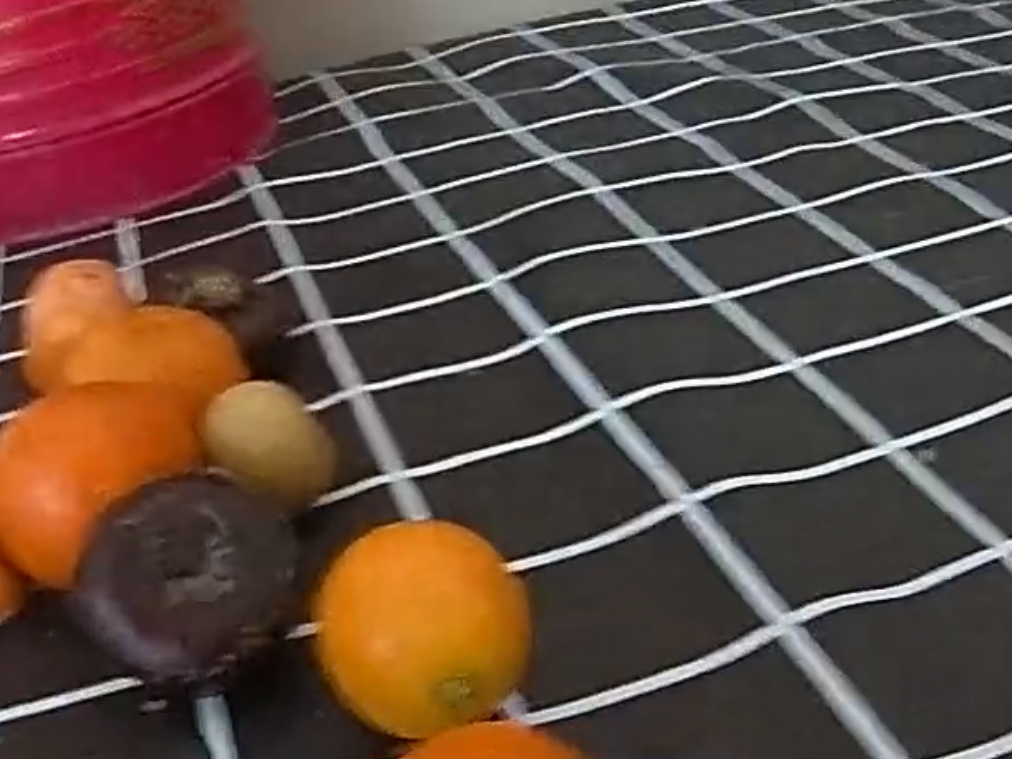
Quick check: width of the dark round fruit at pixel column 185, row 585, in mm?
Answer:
36 millimeters
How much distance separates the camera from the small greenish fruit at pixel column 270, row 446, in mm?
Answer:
237 millimeters
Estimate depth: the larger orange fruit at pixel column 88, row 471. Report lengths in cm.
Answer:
22 centimeters
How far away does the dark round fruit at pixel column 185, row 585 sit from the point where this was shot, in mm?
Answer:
199 millimeters
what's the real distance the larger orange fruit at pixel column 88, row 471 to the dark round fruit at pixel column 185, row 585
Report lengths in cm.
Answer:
3 centimeters
